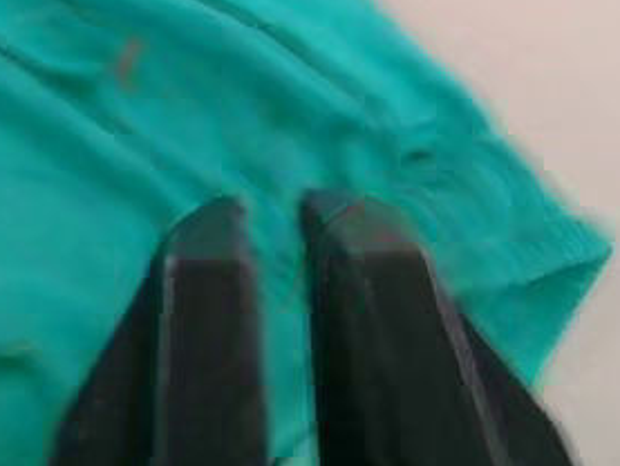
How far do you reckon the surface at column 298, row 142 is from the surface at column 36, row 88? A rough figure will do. Around 5 centimeters.
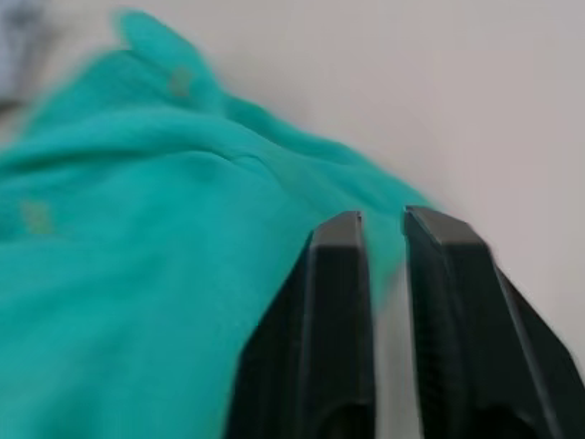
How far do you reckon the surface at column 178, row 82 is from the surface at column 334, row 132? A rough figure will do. Around 6 centimeters.
